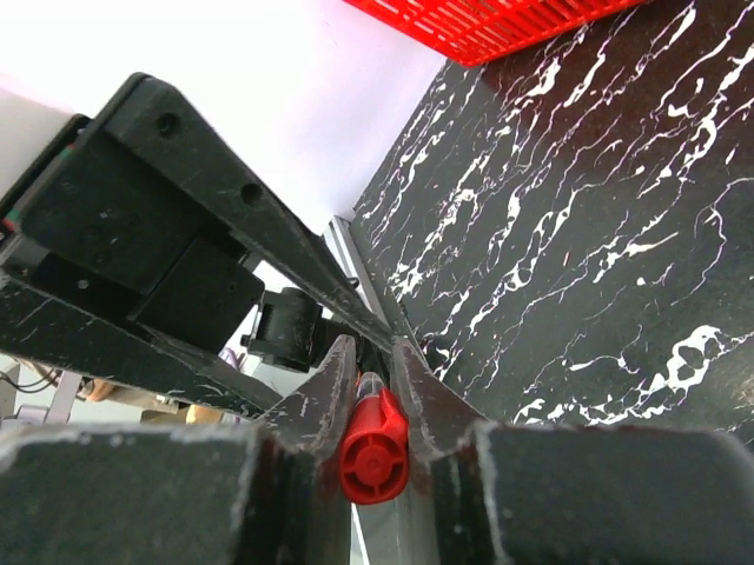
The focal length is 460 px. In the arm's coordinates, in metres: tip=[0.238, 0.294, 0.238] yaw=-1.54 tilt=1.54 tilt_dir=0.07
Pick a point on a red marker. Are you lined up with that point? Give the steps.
Red marker: at (375, 444)
Where the gripper would land if lowered straight down: (698, 464)
Offset right in the picture ≈ 0.041 m, ignoring height (the point only appears left of the landing spot because of the viewpoint)
Offset up in the picture ≈ -0.048 m, ignoring height (the point only appears above the landing spot because of the viewpoint)
Picture right, in the arm's axes = (cos(yaw), sin(yaw)) = (cos(-1.54), sin(-1.54)) = (0.031, -1.000)
Picture up, in the arm's axes = (-sin(yaw), cos(yaw)) = (1.000, 0.031)
Move = offset right × picture right + offset up × picture up = 0.041 × (0.031, -1.000) + (-0.048) × (1.000, 0.031) = (-0.047, -0.042) m
Goal = tip + move = (0.238, 0.294) + (-0.047, -0.042) = (0.191, 0.252) m
Distance to move = √((-0.047)² + (-0.042)²) = 0.063 m
Lined up (within 0.02 m)? 0.063 ≥ 0.02, so no
